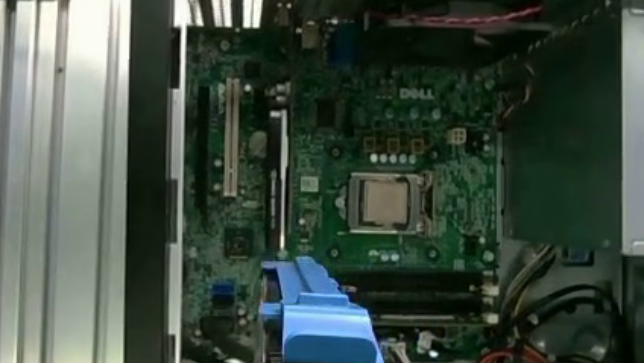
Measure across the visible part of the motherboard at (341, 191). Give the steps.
Physical size: about 18.3 cm
Edges: (341, 28), (341, 281)
Size in pixels = 281 - 28 = 253 px
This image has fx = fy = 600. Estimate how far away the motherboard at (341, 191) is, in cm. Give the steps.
Distance = focal length * physical size / size in pixels = 600 * 18.3 / 253 = 43.4 cm
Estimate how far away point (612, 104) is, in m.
0.327
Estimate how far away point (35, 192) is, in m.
0.457
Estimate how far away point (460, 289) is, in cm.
44.8
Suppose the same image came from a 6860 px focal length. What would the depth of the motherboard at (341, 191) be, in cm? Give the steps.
Distance = focal length * physical size / size in pixels = 6860 * 18.3 / 253 = 496.2 cm
